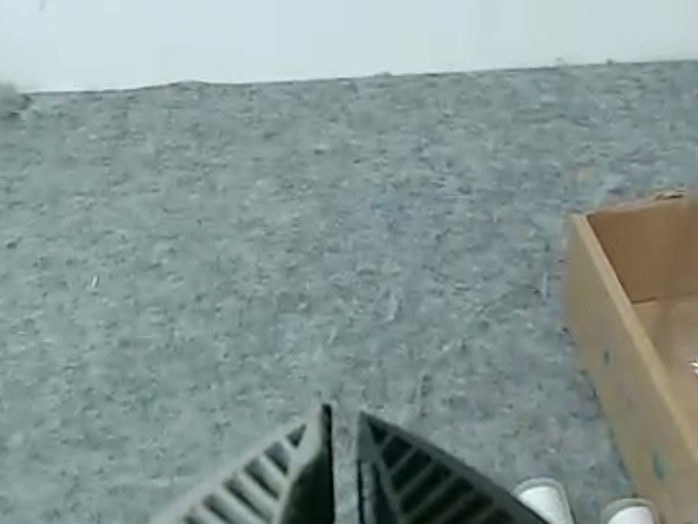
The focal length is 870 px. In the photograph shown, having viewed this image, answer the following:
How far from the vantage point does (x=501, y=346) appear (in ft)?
1.103

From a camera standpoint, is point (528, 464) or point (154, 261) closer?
point (528, 464)

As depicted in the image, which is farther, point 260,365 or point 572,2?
point 572,2

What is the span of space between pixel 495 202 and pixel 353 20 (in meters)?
0.146

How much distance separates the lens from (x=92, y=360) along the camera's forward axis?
0.351 m

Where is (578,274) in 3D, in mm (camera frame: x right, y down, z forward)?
(83, 4, 308)

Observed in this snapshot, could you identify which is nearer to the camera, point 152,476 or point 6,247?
point 152,476

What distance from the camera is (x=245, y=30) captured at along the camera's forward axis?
0.488m

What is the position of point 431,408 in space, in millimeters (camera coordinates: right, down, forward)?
(30, 53, 316)

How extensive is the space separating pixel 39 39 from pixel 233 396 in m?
0.264

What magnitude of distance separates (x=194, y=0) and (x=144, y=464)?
0.267 meters

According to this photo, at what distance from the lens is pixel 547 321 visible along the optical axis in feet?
1.127

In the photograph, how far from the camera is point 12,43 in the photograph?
49.3 cm

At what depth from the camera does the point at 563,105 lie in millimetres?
467

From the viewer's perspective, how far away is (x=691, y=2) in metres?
0.475

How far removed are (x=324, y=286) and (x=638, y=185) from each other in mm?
160

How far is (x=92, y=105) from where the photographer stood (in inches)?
19.62

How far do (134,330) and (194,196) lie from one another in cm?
8.9

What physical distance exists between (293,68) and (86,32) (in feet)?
0.363

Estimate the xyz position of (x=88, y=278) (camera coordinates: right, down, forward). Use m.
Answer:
(-0.111, 0.007, 0.388)

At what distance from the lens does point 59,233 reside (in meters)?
0.413
